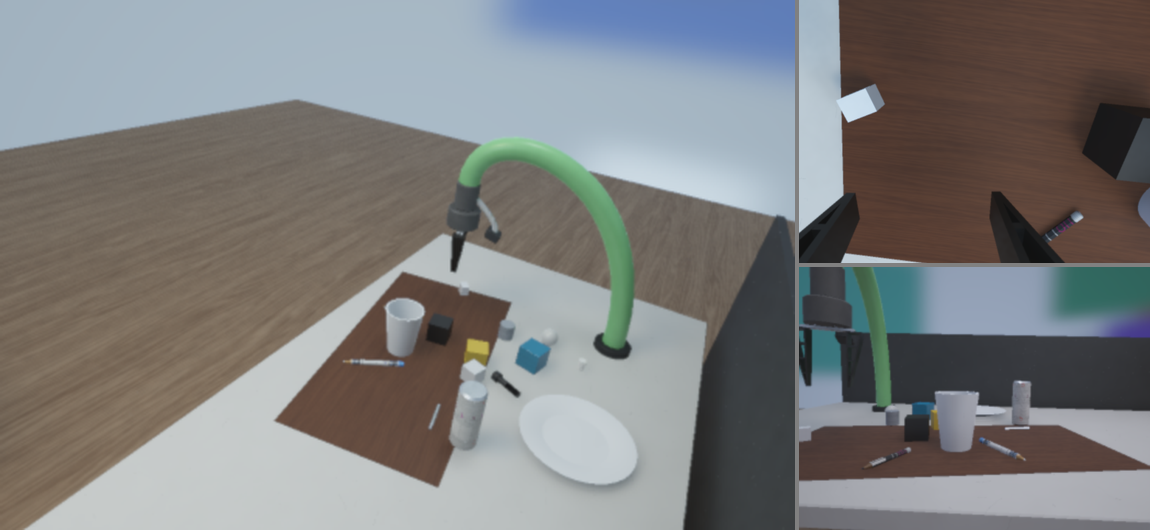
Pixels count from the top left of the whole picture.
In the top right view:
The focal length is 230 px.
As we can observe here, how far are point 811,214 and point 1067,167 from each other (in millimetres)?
291

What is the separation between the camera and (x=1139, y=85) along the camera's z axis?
23.7 centimetres

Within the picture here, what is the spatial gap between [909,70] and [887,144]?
0.08 metres

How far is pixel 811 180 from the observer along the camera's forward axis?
0.23 meters

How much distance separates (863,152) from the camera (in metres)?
0.23

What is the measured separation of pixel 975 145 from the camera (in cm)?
23.9

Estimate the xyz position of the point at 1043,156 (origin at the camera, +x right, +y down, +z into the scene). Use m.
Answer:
(0.068, 0.026, 0.251)

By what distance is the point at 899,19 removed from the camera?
0.635 feet

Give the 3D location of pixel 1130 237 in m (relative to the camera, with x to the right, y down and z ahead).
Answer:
(0.180, 0.125, 0.298)

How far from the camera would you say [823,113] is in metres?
0.21

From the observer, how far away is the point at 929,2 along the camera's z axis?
193 millimetres

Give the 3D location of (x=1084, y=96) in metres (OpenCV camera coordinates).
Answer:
(0.099, -0.032, 0.234)

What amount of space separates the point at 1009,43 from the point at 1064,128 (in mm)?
97

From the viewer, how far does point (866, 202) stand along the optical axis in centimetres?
24.7

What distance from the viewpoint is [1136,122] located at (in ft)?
0.64
